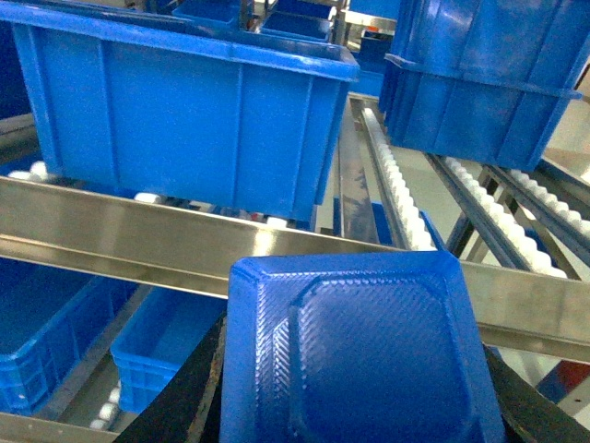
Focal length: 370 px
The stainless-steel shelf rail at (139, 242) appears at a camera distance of 372 millimeters.
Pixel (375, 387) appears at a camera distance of 63 millimeters.
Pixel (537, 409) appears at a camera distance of 63 millimeters.
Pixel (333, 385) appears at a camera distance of 62 millimeters.
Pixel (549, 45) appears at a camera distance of 687 millimeters.
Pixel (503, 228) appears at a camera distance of 537 millimeters.
